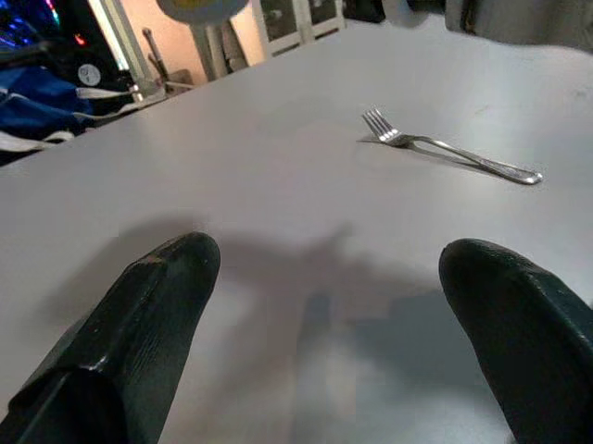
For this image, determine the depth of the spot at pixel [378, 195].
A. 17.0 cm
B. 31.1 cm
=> B
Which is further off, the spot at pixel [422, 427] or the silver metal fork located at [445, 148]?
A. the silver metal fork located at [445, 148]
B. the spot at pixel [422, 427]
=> A
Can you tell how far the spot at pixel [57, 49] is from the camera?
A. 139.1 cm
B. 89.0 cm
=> B
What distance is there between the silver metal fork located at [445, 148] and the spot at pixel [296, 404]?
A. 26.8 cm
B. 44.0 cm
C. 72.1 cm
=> A
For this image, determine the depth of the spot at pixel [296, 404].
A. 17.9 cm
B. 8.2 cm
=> A
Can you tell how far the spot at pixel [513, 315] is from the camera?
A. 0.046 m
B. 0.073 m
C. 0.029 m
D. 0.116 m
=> B
